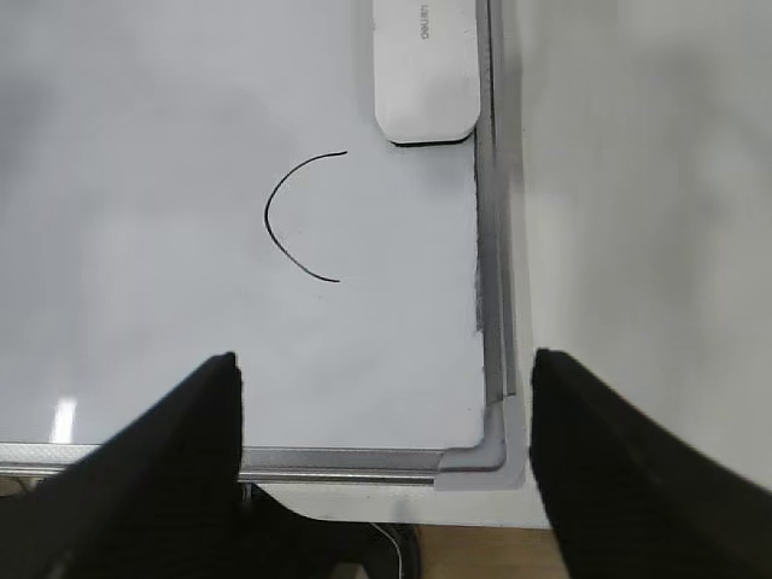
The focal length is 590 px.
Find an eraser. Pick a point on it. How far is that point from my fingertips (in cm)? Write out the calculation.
Where the fingertips would meet: at (383, 391), depth: about 12.1 cm
Eraser: at (422, 72), depth: about 35.5 cm
Ahead = object depth - fingertip depth = 35.5 - 12.1 = 23.4 cm
Right of the fingertips: about 2.1 cm
Down from the fingertips: about -14.2 cm
Distance = sqrt(ahead^2 + right^2 + down^2) = sqrt(23.4^2 + 2.1^2 + (-14.2)^2) = 27.5 cm
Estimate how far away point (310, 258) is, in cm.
35.2
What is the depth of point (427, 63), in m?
0.355
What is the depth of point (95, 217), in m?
0.373
